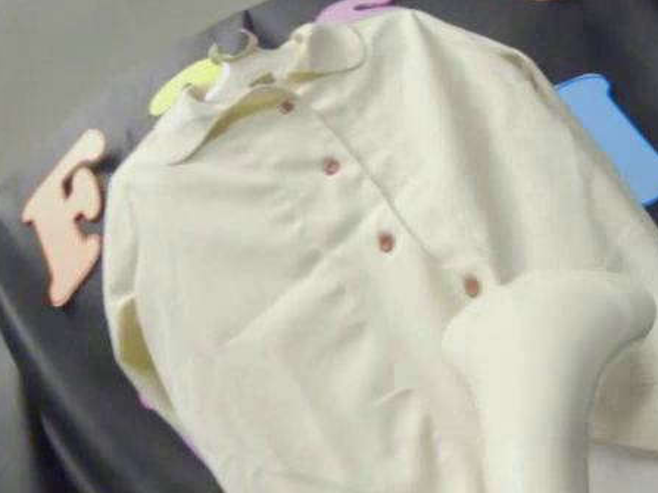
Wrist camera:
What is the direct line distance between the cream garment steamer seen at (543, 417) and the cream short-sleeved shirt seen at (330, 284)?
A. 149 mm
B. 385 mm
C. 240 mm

C.

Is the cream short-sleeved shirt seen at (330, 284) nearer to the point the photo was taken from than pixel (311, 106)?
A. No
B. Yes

B.

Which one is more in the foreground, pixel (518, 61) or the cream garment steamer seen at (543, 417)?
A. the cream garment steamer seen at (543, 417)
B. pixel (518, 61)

A.

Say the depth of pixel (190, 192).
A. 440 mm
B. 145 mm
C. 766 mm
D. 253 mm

A.

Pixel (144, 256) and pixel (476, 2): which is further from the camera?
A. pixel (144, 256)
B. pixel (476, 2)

B.

